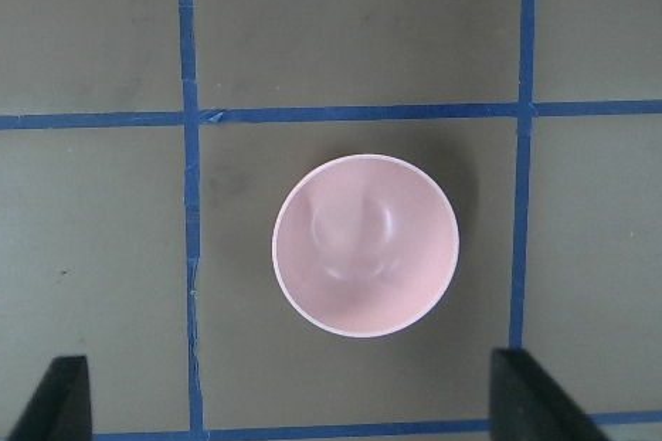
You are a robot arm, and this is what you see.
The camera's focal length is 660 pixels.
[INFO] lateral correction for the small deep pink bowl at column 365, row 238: Right
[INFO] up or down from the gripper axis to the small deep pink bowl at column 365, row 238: Down
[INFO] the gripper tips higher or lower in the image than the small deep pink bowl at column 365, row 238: Lower
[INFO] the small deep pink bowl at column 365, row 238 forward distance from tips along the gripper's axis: 30.6cm
